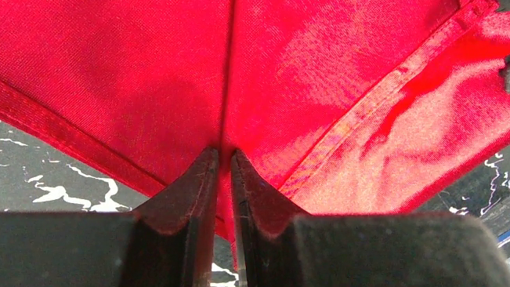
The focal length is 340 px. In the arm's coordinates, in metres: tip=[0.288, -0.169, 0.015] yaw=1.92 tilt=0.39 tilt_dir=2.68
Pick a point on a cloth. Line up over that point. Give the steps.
Cloth: pixel (302, 42)
Where the gripper would land: (222, 153)
Offset right in the image ≈ 0.030 m
Offset up in the image ≈ 0.050 m
Image right, in the arm's axes = (cos(yaw), sin(yaw)) = (cos(1.92), sin(1.92)) = (-0.342, 0.940)
Image up, in the arm's axes = (-sin(yaw), cos(yaw)) = (-0.940, -0.342)
Move = offset right × image right + offset up × image up = 0.030 × (-0.342, 0.940) + 0.050 × (-0.940, -0.342) = (-0.057, 0.011) m
Target = tip + move = (0.288, -0.169) + (-0.057, 0.011) = (0.231, -0.158) m
Length of the move = √((-0.057)² + 0.011²) = 0.058 m
Lined up to begin with (within 0.02 m)? 0.058 ≥ 0.02, so no
